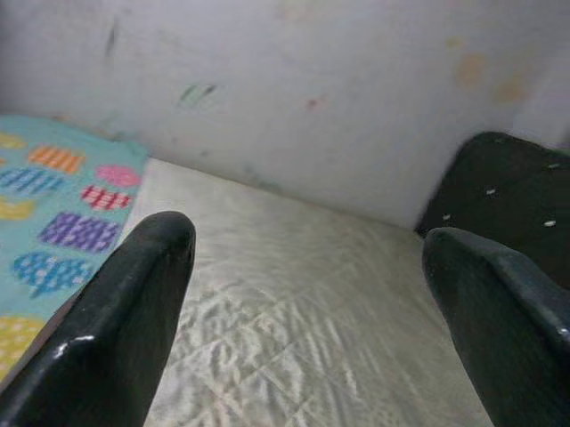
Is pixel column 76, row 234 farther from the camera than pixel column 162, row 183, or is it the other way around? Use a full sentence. Of pixel column 76, row 234 and pixel column 162, row 183, the one sitting further away is pixel column 162, row 183.
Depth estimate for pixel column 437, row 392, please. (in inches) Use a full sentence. The range from the camera to pixel column 437, row 392 is 30.0in.
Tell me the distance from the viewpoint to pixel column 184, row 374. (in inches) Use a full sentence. Measured from the camera, pixel column 184, row 374 is 22.5in away.
